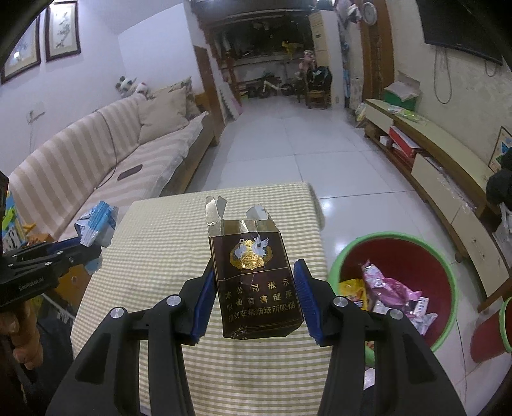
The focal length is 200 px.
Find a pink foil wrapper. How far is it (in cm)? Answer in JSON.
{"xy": [387, 284], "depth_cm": 27.7}
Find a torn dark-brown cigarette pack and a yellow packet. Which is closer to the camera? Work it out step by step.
Torn dark-brown cigarette pack: at (256, 282), depth ≈ 10.8 cm
Yellow packet: at (352, 289), depth ≈ 32.0 cm
Depths: 10.8 < 32.0
Answer: torn dark-brown cigarette pack
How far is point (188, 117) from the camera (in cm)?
154.2
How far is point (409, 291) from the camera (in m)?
0.231
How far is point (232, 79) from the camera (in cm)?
307.1
